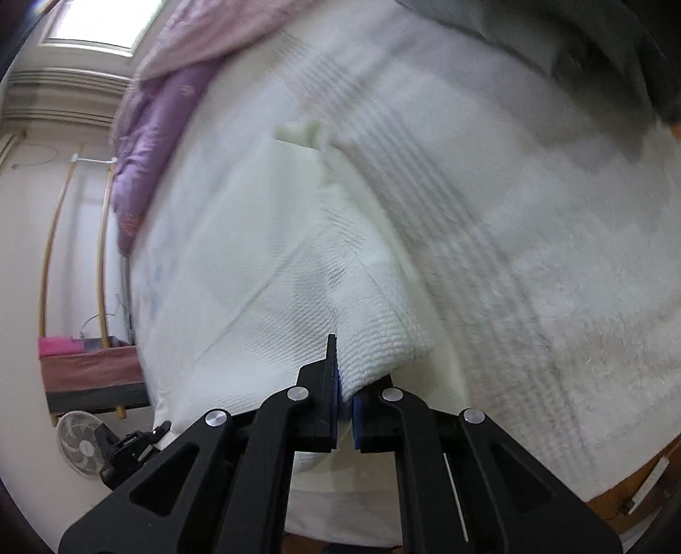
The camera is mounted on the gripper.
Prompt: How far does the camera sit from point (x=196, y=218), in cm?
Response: Approx. 40.3 centimetres.

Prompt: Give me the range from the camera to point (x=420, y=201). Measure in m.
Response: Approx. 0.186 metres.

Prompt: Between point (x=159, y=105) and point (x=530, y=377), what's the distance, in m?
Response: Approx. 0.895 metres.

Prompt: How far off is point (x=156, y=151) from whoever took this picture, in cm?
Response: Approx. 50.6 centimetres.

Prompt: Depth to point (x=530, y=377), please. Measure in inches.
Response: Approx. 5.0 inches.

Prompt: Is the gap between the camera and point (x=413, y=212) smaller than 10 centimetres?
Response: Nope.

